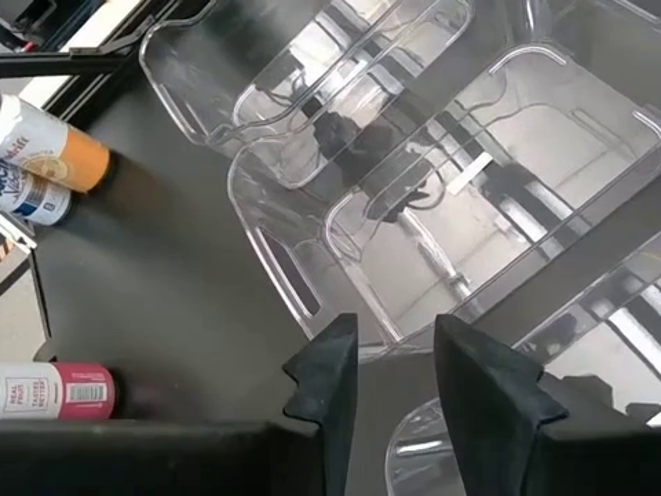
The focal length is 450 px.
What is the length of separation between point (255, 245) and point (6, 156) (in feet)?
1.194

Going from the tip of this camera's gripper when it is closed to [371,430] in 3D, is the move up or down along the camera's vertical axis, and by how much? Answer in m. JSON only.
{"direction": "down", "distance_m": 0.110}

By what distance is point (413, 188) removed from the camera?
352mm

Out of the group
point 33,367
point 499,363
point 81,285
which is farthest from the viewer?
point 81,285

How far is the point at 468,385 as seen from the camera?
0.081m

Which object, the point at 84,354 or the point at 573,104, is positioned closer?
the point at 573,104

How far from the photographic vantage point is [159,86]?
14.73 inches

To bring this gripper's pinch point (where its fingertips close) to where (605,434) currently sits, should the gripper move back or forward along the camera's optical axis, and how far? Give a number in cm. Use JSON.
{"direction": "back", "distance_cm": 6.3}

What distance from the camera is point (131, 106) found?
0.571 metres

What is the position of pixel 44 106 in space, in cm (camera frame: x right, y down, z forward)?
(-39.1, -19.4, 63.8)

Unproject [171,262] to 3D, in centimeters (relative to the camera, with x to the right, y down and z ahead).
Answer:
(-15.8, 1.5, 45.8)

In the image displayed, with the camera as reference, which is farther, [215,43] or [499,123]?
[215,43]

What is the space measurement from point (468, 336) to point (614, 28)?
33.2cm

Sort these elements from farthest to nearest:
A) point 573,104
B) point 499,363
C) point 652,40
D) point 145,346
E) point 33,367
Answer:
1. point 145,346
2. point 33,367
3. point 573,104
4. point 652,40
5. point 499,363

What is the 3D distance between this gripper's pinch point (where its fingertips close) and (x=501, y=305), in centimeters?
21.5

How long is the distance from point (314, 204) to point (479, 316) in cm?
17.0

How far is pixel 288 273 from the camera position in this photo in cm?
27.6

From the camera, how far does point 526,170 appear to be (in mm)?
315

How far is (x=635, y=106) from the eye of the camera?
0.291 metres

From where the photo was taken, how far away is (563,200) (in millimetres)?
298

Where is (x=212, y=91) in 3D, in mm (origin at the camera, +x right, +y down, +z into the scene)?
(-130, -173, 506)

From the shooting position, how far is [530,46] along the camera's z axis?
1.112 feet

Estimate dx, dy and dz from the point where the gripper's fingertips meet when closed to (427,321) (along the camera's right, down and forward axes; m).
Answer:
(0.053, 0.033, 0.210)

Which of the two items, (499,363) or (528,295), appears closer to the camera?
(499,363)

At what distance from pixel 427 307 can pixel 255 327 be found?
0.151 metres

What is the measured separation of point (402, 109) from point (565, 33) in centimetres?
13.4

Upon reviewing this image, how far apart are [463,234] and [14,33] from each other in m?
2.916
